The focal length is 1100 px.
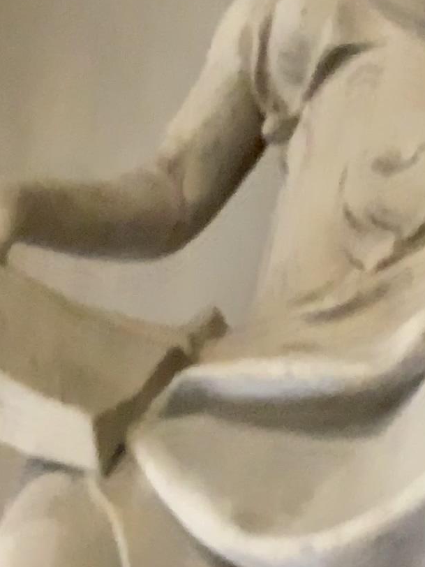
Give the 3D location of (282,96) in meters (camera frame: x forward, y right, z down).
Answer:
(2.27, 0.14, -0.38)

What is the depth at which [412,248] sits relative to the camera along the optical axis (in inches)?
68.7

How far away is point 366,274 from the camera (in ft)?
5.83

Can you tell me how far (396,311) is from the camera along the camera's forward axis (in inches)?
57.1

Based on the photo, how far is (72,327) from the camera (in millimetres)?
1612

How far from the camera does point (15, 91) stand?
3091mm

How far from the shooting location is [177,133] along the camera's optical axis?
2.33 metres

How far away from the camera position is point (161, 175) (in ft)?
7.38

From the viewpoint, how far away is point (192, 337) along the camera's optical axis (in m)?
1.69

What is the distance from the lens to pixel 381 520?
40.7 inches

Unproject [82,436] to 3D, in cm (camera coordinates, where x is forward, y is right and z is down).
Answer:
(141, -17, 20)
